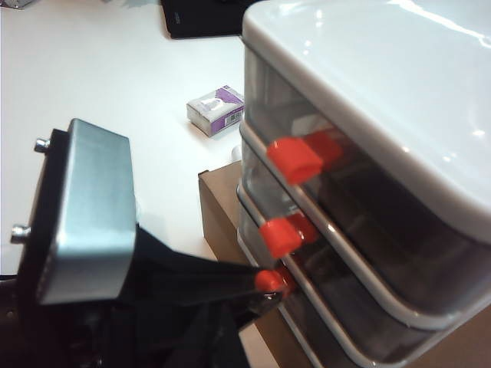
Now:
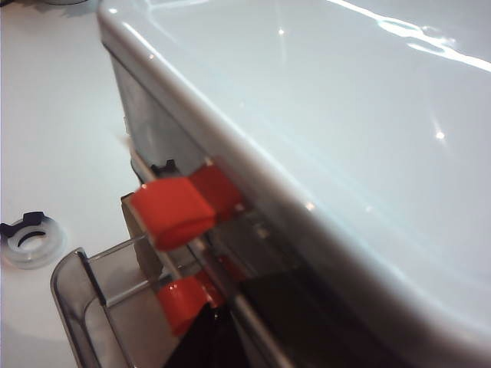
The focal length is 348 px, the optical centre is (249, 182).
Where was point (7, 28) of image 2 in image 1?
[75, 15]
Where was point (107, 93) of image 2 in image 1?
[169, 80]
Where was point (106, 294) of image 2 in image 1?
hidden
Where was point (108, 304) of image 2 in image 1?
hidden
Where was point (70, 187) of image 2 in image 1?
[141, 164]
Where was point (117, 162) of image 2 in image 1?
[180, 144]
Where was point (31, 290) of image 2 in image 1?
hidden
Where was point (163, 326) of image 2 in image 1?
hidden
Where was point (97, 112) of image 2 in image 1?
[161, 97]
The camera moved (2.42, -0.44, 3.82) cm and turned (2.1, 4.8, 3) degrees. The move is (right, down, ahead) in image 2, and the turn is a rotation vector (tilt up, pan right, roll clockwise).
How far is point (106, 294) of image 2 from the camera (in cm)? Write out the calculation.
In image 1: hidden, so can't triangulate
Depth ≈ 29.2 cm
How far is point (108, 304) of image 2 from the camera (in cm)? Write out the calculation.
In image 1: hidden, so can't triangulate
Depth ≈ 28.7 cm
